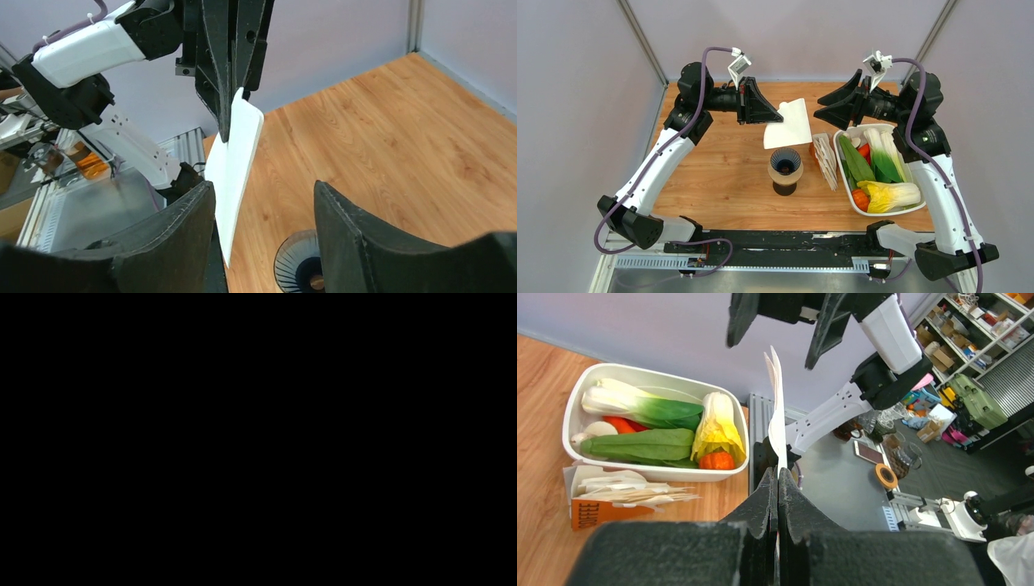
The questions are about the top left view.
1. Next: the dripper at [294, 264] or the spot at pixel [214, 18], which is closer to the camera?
That's the spot at pixel [214, 18].
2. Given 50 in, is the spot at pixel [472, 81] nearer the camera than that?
yes
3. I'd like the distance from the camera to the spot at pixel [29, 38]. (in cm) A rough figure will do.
That's 69 cm.
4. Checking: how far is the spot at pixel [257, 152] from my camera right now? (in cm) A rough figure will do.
Approximately 82 cm.
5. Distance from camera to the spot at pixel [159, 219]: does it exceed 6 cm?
yes
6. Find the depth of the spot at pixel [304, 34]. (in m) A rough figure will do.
About 0.83 m.
